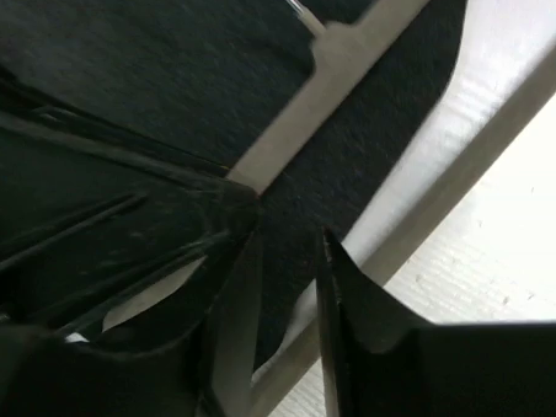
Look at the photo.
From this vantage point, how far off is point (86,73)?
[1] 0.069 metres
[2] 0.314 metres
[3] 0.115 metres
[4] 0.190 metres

4

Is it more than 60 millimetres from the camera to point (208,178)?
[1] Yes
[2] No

1

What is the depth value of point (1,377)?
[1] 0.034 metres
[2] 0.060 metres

1

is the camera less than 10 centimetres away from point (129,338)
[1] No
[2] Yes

2

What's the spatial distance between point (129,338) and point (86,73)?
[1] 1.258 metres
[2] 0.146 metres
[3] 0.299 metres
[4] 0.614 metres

2

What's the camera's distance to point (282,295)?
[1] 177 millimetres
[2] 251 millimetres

1

